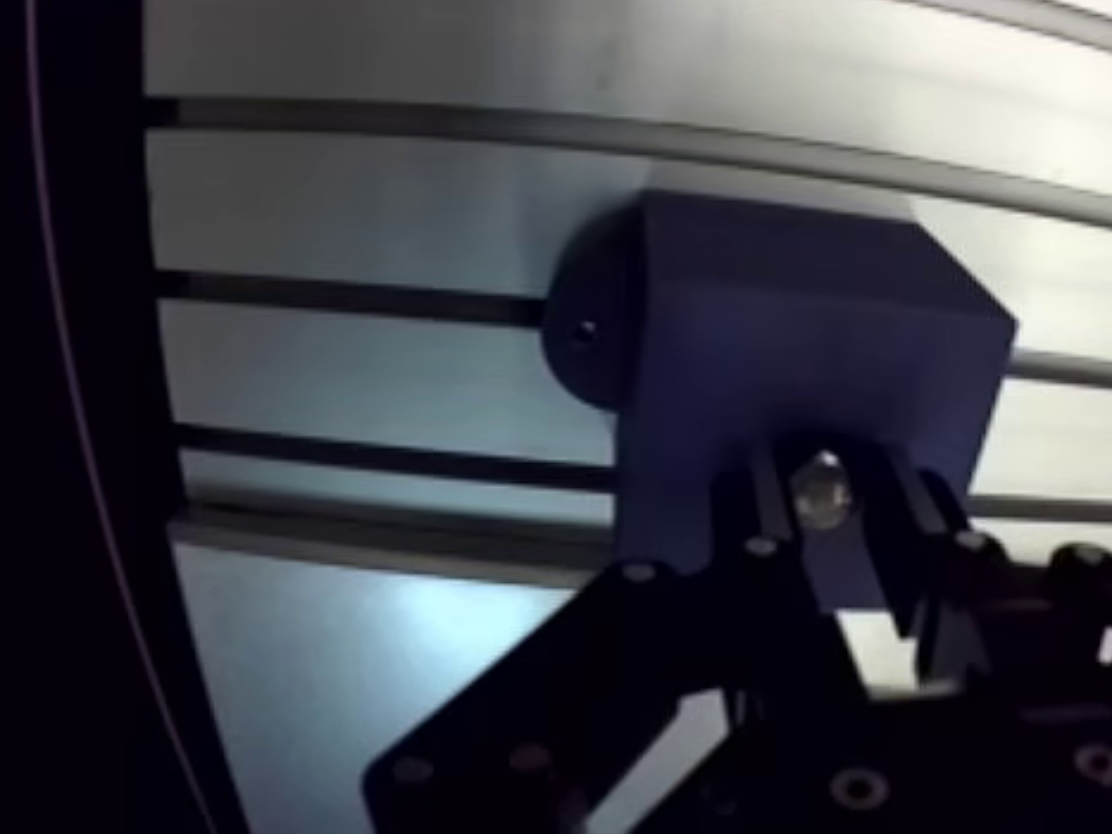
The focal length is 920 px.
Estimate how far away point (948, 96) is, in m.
0.220
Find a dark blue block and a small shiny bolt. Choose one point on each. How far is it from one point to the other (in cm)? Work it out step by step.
Dark blue block: pixel (806, 344), depth ≈ 17.2 cm
Small shiny bolt: pixel (822, 492), depth ≈ 17.5 cm
Difference across the image ≈ 2.9 cm
Depth difference = 17.5 - 17.2 = 0.3 cm
Total distance = sqrt(difference across the image^2 + depth difference^2) = sqrt(2.9^2 + 0.3^2) = 2.9 cm
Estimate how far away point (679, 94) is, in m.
0.218
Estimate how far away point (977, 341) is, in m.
0.173
